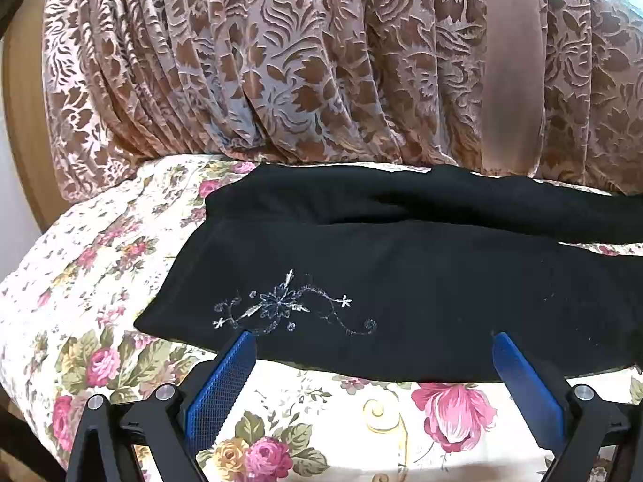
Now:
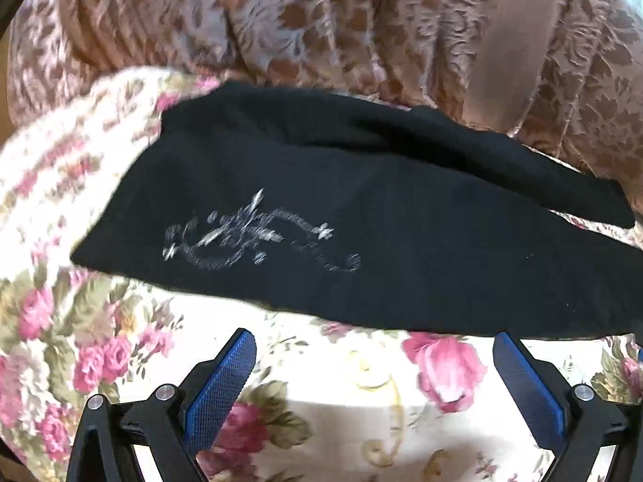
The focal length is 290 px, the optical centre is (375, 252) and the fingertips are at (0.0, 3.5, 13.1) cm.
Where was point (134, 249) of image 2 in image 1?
[189, 320]
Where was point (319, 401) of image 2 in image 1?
[336, 441]
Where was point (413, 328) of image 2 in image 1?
[427, 379]
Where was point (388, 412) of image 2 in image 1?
[397, 450]
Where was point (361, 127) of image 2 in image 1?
[380, 200]
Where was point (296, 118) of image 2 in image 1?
[322, 198]
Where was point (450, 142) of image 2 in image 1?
[464, 199]
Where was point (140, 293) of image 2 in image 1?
[195, 355]
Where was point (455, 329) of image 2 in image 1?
[469, 377]
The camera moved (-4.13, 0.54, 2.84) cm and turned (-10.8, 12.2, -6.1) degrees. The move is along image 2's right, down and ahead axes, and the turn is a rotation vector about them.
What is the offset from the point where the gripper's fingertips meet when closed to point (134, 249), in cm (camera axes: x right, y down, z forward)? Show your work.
Match in image 1: (189, 320)
Lens distortion: too large to triangulate
Estimated depth ≈ 16.6 cm
Right of the camera ≈ -18.6 cm
Down from the camera ≈ -0.2 cm
Offset = (right, down, depth) - fingertips = (-18.6, -0.2, 16.6) - (0.0, 3.5, 13.1) = (-18.6, -3.7, 3.5) cm
Is that point where the fingertips would close? no
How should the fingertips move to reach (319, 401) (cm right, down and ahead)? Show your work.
Match in image 1: (336, 441)
Lens distortion: too large to triangulate
Estimated depth ≈ 14.2 cm
Right of the camera ≈ -3.1 cm
Down from the camera ≈ 8.2 cm
Offset = (right, down, depth) - fingertips = (-3.1, 8.2, 14.2) - (0.0, 3.5, 13.1) = (-3.1, 4.7, 1.1) cm
Is that point where the fingertips would close? no
